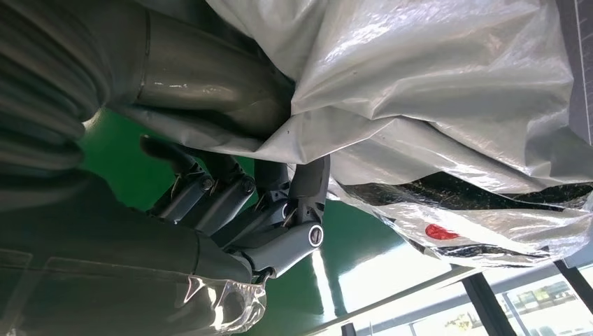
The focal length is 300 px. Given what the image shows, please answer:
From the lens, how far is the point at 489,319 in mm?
2506

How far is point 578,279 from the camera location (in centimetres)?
229.5

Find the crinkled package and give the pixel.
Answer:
(434, 92)

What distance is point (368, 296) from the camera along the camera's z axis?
0.736m
